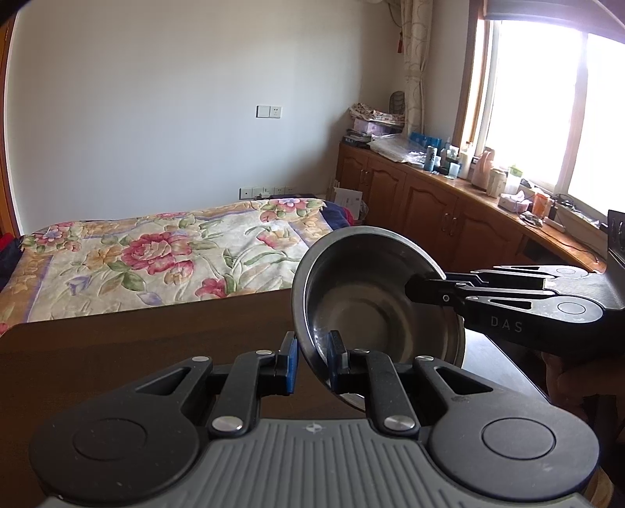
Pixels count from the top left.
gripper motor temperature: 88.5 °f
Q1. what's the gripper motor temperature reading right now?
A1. the gripper motor temperature is 88.5 °f.

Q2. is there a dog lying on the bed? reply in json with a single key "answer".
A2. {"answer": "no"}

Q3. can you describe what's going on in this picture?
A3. a black gripper is in the foreground, with a second one marked "DAS" at the right holding a shiny metal bowl tilted on its side. behind them there's a bed with a floral cover against a pale wall. a long wooden cabinet with lots of bottles and other items on top runs under a bright window.

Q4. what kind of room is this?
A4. it looks like a bedroom.

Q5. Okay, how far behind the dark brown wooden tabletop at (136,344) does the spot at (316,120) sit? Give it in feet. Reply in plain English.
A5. Around 5.2 feet deeper.

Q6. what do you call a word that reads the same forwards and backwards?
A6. a palindrome

